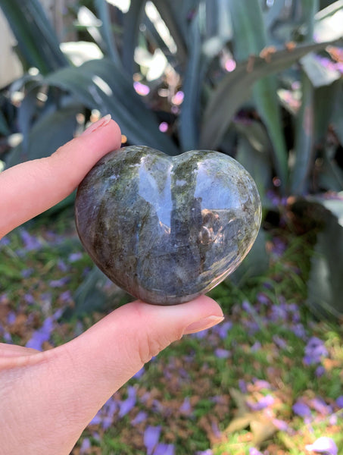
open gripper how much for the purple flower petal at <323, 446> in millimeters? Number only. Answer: 18
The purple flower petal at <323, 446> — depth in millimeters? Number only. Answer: 663
